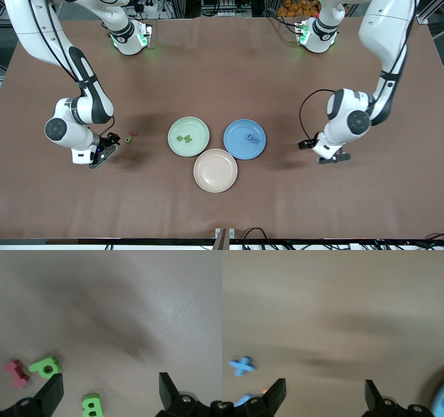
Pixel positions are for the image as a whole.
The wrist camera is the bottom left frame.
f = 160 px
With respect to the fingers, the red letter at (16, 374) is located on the left.
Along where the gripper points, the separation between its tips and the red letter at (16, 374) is 0.03 m.
